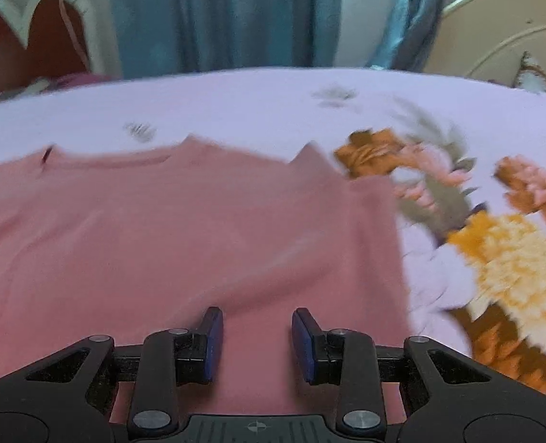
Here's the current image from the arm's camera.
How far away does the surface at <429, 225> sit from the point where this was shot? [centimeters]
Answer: The surface at <429, 225> appears at a camera distance of 25 centimeters.
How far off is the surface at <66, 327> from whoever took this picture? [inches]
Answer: The surface at <66, 327> appears at a camera distance of 6 inches.
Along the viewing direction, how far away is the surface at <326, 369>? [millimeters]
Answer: The estimated depth of the surface at <326, 369> from the camera is 90 millimeters.
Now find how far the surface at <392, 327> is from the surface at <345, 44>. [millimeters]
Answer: As the crow flies, the surface at <345, 44> to the surface at <392, 327> is 1237 millimeters.
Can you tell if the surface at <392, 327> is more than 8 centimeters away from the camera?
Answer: Yes
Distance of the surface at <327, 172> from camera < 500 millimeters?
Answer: Yes
